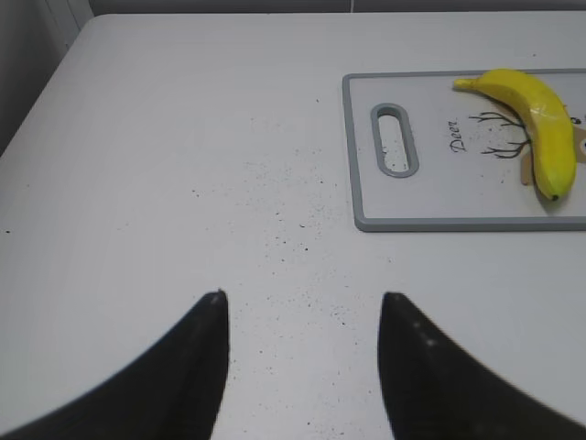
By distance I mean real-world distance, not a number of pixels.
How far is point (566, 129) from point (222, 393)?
43.0 cm

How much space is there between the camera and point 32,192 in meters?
0.441

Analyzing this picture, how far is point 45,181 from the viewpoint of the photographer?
0.449 meters

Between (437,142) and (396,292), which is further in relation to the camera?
(437,142)

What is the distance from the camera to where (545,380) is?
319mm

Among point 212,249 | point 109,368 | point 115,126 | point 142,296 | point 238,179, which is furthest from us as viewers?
point 115,126

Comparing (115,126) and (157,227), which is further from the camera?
(115,126)

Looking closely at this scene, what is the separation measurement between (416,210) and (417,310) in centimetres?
31.2

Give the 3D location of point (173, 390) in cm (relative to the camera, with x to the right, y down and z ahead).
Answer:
(-2.0, 3.0, 7.4)

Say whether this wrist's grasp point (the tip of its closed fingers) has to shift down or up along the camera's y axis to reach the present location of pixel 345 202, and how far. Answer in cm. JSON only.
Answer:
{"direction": "up", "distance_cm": 3.6}

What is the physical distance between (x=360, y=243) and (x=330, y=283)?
0.159ft

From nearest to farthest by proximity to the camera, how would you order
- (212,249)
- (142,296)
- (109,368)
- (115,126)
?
(109,368) < (142,296) < (212,249) < (115,126)

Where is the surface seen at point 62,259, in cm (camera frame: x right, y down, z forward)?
(-20.1, 4.6, 39.1)

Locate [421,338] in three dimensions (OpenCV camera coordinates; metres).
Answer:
(0.026, 0.027, 0.092)

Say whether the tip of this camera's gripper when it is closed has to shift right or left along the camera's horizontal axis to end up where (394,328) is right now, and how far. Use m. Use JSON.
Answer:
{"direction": "right", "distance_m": 0.020}

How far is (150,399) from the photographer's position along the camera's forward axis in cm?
7.1

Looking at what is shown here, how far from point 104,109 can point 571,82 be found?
534mm

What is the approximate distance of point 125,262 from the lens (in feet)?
1.272

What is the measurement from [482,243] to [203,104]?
0.333m

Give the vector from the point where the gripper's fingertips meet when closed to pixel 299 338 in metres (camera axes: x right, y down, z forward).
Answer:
(0.001, 0.068, 0.222)

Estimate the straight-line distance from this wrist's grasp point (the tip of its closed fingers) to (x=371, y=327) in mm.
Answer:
241

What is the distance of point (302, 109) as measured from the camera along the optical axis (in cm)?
50.9

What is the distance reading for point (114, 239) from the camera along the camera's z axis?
0.403 metres

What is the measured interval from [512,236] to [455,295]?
0.083 m

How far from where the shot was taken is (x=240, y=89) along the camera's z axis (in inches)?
21.04

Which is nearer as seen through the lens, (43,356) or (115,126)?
(43,356)

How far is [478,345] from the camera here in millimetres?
336
